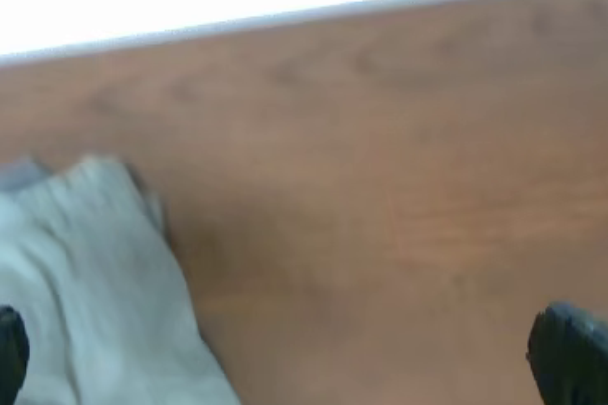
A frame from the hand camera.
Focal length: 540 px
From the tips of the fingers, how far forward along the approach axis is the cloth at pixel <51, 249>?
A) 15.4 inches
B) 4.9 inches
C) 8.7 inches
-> C) 8.7 inches
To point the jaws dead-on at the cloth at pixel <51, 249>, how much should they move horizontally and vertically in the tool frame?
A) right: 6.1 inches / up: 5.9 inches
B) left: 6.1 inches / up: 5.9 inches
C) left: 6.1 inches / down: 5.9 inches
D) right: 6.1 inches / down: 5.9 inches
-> C) left: 6.1 inches / down: 5.9 inches
